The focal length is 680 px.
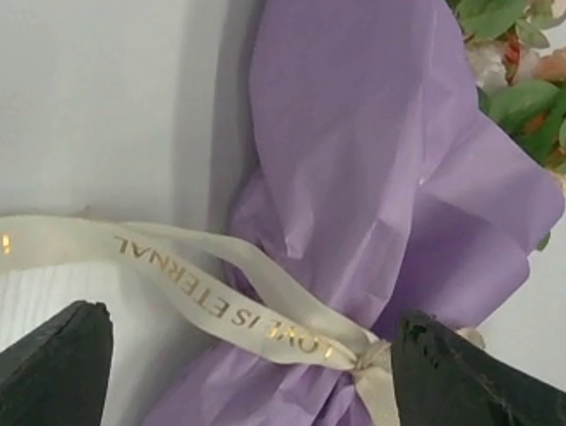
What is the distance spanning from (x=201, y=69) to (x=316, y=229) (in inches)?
4.31

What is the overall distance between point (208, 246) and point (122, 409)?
0.292ft

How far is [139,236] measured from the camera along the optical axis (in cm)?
30.6

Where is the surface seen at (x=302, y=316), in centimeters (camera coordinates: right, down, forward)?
(0.9, 4.7, 30.2)

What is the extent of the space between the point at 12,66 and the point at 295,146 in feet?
0.417

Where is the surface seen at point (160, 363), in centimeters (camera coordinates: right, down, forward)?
(-6.1, 7.4, 32.9)

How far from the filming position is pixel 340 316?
302 mm

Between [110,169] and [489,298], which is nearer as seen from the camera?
[110,169]

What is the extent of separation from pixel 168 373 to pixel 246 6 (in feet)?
0.657

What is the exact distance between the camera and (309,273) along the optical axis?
30.4 centimetres

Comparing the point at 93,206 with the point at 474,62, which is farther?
the point at 474,62

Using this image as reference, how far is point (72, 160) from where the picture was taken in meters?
0.300

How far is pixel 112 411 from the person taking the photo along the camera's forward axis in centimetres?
31.1

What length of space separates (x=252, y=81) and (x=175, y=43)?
0.140ft

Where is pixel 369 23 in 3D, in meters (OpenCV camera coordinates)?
(0.038, -0.083, 0.299)

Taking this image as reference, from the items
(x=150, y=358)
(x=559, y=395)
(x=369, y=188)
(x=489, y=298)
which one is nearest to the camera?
(x=559, y=395)

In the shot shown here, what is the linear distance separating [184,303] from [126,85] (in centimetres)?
10.7

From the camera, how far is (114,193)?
0.312 meters

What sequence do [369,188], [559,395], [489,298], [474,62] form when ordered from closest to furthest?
[559,395] < [369,188] < [489,298] < [474,62]

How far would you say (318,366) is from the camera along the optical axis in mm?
315

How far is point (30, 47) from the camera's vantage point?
11.35 inches

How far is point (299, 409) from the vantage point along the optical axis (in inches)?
11.84

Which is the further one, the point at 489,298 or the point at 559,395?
the point at 489,298
